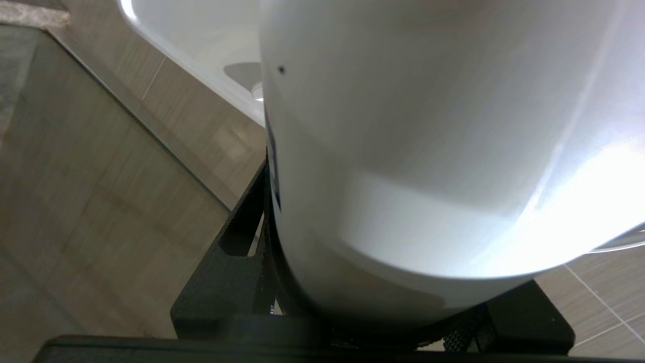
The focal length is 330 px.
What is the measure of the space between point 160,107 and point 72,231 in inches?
17.96

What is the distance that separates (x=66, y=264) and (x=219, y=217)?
546mm

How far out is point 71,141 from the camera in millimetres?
736

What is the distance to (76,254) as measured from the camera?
85.7cm

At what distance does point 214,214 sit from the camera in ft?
2.248

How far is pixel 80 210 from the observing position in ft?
2.626

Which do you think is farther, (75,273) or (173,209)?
(75,273)

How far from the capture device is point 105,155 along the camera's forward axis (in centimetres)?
72.0

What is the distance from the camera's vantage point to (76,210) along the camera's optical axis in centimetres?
80.4

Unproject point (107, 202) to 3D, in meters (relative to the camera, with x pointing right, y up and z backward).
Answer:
(-0.511, -0.053, -0.766)

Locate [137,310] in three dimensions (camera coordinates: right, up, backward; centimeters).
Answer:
(-49.7, -35.3, -86.5)

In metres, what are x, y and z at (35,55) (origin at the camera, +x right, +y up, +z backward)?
(-0.609, 0.266, -0.683)

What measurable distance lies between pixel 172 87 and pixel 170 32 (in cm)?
41.4

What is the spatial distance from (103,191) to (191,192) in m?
0.249

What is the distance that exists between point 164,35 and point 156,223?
1.890ft

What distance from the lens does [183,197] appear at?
695 mm

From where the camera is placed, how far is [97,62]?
67.5 centimetres

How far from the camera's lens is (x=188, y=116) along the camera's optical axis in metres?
0.650

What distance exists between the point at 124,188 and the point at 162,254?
176mm

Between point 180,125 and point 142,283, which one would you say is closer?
point 180,125
